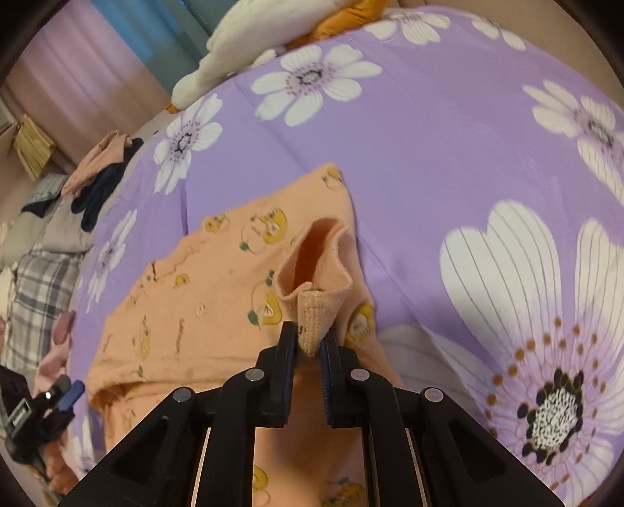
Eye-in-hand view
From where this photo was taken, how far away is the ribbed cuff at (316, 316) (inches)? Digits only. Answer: 4.2
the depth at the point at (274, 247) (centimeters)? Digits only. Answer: 17.8
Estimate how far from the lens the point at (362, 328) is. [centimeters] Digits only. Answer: 11.7
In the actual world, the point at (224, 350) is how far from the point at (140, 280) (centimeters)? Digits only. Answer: 20.6
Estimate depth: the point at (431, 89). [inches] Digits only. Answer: 8.2
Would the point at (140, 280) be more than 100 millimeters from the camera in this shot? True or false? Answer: True.
